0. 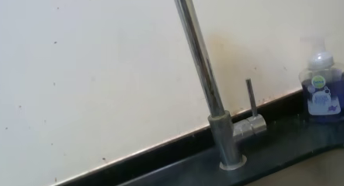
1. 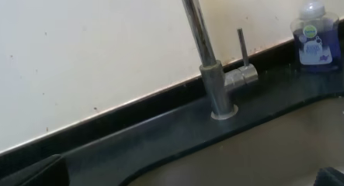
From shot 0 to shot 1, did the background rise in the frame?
yes
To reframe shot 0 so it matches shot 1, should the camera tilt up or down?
down
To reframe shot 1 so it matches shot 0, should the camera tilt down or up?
up
